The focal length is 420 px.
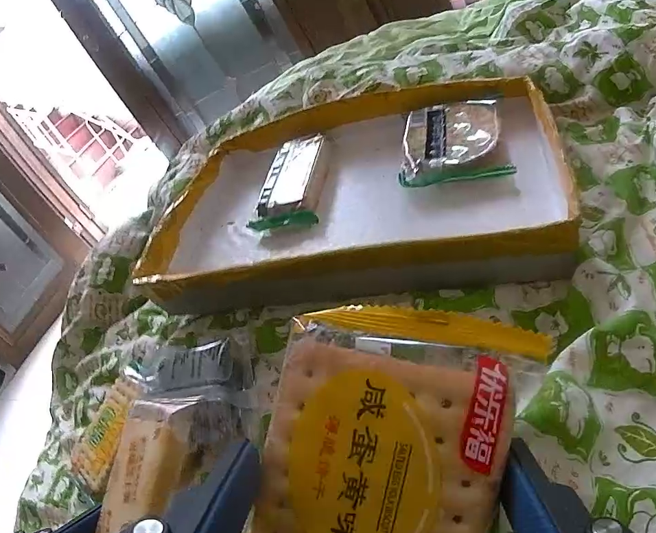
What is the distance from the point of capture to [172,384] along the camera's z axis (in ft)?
0.754

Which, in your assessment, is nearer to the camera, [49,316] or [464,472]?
[464,472]

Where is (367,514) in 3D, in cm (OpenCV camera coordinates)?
(0.9, 6.3, 9.4)

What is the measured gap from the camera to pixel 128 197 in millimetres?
2663

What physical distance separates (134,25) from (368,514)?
56.88 inches

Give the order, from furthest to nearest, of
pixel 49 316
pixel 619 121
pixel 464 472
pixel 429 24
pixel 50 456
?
1. pixel 49 316
2. pixel 429 24
3. pixel 50 456
4. pixel 619 121
5. pixel 464 472

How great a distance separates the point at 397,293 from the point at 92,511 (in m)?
0.192

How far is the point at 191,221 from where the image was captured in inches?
14.17

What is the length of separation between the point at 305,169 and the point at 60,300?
2.035 meters

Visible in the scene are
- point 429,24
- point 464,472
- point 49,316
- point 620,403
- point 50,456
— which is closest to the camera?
point 464,472

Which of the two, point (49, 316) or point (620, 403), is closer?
point (620, 403)

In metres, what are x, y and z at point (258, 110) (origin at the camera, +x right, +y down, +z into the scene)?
(-0.082, -0.180, 0.458)

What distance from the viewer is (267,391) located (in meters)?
0.225

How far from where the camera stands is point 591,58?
25.4 centimetres

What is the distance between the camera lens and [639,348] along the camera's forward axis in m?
0.136

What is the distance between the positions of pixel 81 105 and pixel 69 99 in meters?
0.153

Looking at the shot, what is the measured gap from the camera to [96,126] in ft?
12.031

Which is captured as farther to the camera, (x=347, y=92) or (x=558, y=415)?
(x=347, y=92)

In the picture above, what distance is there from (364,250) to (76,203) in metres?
2.186

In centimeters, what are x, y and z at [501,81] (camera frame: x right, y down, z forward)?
(13.2, -15.3, 29.5)

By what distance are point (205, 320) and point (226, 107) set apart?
3.786 feet

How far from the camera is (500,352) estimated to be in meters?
0.104

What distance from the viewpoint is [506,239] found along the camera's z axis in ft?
0.604
